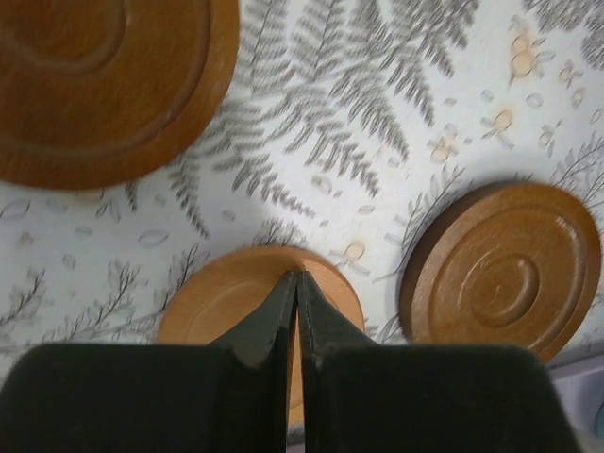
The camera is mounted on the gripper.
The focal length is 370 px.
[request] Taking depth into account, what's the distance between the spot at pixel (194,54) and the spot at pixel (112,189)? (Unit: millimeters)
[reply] ~55 millimeters
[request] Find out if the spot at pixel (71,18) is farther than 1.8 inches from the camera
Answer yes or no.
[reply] Yes.
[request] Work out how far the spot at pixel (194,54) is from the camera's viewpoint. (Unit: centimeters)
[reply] About 11.6 centimeters from the camera.
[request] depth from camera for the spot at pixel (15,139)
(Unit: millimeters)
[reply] About 111 millimeters from the camera.
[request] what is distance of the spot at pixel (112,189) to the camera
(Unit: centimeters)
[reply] Roughly 13.0 centimeters.
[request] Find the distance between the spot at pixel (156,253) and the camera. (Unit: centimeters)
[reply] Maybe 14.0 centimeters.
